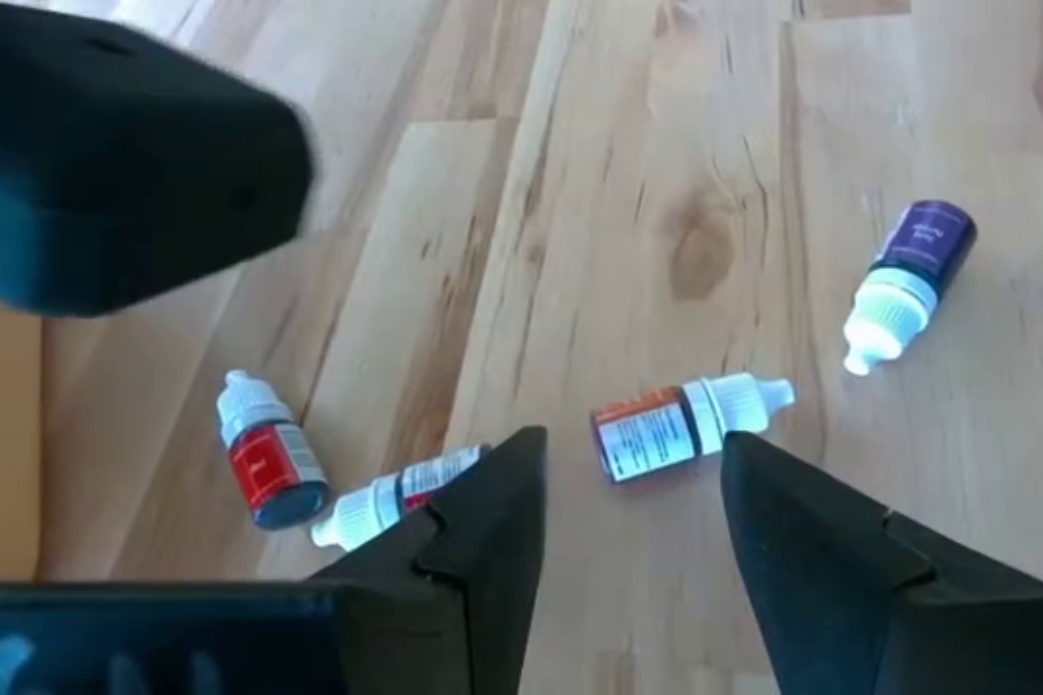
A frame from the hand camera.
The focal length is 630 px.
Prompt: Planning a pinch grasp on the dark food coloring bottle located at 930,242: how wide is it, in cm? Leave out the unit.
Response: 1.8

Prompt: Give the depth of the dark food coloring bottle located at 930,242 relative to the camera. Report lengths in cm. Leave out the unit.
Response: 15.4

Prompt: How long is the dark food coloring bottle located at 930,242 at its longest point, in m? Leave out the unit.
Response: 0.050

